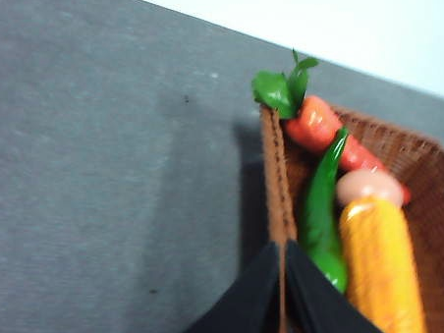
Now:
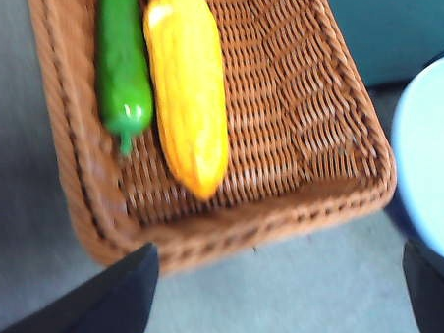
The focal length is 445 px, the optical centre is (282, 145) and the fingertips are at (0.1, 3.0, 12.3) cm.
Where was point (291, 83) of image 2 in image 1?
out of view
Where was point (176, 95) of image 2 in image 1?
[374, 271]
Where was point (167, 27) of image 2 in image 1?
[366, 218]
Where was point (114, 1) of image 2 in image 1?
[318, 197]
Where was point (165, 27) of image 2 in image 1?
[364, 218]
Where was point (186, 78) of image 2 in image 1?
[383, 259]
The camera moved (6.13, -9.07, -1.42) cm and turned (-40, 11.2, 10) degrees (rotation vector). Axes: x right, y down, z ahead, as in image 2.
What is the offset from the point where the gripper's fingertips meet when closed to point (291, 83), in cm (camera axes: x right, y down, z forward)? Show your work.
In image 1: out of view, so can't triangulate
Estimated depth ≈ 34.8 cm
Right of the camera = (x − centre x) × depth ÷ focal length = (291 − 282) × 34.8 ÷ 445 = 0.7 cm
Down from the camera = (y − centre y) × depth ÷ focal length = (83 − 145) × 34.8 ÷ 445 = -4.8 cm
From the fingertips = (right, down, depth) − fingertips = (0.7, -4.8, 34.8) − (0.1, 3.0, 12.3) = (0.6, -7.8, 22.5) cm
Is that point where the fingertips would close? no
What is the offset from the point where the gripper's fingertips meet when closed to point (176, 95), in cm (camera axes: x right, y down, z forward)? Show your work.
In image 1: (374, 271)
Lens distortion: small
Without the rotation = (374, 271) rotated by (40, -11.2, -10) degrees = (278, -65)
Shift in y = -65 − 95 = -160 px
Pixels from centre = -65 − 145 = -210 px
Depth = (focal length × move down − pixels from centre × move ahead) ÷ shift = (445 × (-9.07) − (-210) × (-1.42)) ÷ (-160) = (-4036.15 − 298.2) ÷ (-160) = -4334.35 ÷ (-160) = 27.1 cm
Right of the camera = (x − centre x) × depth ÷ focal length = (176 − 282) × 27.1 ÷ 445 = -6.5 cm
Down from the camera = (y − centre y) × depth ÷ focal length = (95 − 145) × 27.1 ÷ 445 = -3.0 cm
From the fingertips = (right, down, depth) − fingertips = (-6.5, -3.0, 27.1) − (0.1, 3.0, 12.3) = (-6.6, -6.0, 14.8) cm
Is that point where the fingertips would close? no
